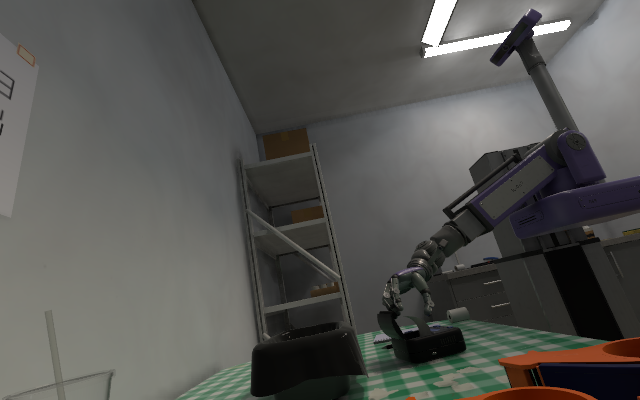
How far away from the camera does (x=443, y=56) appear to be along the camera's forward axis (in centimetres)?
259.2

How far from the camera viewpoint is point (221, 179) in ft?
5.24

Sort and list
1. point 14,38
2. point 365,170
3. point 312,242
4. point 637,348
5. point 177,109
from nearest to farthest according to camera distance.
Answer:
point 637,348 < point 14,38 < point 177,109 < point 312,242 < point 365,170

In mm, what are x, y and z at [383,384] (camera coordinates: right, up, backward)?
(108, -313, -528)

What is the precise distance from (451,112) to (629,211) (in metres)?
2.52

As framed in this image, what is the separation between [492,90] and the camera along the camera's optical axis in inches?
125.09

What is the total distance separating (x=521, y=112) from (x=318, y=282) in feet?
8.49

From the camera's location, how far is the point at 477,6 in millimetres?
2168

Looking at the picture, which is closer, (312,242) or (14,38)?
(14,38)

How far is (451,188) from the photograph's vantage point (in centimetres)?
288.2

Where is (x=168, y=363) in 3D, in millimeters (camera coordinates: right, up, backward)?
(-383, -413, -787)

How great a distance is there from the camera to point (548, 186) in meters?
0.93

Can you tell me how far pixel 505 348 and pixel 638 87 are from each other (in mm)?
2785

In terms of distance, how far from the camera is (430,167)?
295.3cm

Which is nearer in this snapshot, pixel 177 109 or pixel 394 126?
pixel 177 109

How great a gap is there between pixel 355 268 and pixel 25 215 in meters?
2.42

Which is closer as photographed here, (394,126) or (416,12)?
(416,12)

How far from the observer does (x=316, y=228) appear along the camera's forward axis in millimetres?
2018

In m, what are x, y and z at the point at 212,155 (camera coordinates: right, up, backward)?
(-0.527, 0.218, -1.526)

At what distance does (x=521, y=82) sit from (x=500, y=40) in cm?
98.6

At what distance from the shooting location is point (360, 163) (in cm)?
299.7

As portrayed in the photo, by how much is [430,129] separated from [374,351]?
267.4cm

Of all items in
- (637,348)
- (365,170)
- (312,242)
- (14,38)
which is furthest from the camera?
(365,170)
